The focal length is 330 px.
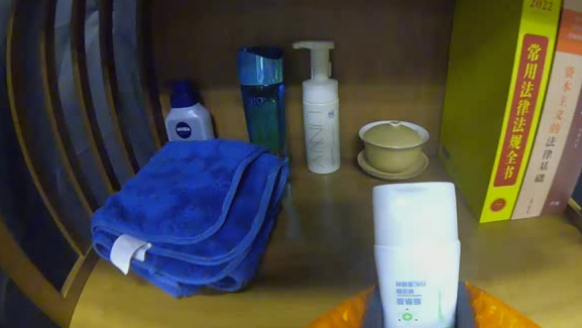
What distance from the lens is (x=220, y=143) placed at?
0.341 metres

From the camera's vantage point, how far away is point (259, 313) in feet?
0.790

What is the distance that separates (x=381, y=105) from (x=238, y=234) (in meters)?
0.263

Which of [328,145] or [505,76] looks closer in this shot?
[505,76]

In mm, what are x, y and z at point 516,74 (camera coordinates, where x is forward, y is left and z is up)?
(206, -171, 85)

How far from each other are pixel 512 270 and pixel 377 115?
275 mm

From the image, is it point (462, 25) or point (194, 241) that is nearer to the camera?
point (194, 241)

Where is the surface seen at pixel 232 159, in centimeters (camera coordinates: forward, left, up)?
(31.0, 5.6, 0.4)

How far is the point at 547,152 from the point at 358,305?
251mm

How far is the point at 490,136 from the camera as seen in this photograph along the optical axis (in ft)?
0.849

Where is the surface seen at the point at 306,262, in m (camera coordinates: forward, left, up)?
(0.286, -0.009, -0.100)

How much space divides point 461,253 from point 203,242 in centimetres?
22.6

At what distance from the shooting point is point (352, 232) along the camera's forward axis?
0.313 meters

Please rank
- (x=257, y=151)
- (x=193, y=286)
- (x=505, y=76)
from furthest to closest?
(x=257, y=151) → (x=193, y=286) → (x=505, y=76)

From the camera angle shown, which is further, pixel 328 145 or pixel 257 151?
pixel 328 145

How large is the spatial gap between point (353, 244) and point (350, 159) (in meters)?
0.175

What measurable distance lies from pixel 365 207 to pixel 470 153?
0.430 ft

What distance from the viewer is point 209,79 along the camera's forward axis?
1.394 feet

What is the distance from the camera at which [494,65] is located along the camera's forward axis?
0.236 m

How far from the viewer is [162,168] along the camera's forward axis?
1.087ft

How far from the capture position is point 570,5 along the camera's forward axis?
161mm

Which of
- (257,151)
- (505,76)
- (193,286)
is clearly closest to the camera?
(505,76)

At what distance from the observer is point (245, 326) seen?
9.07 inches
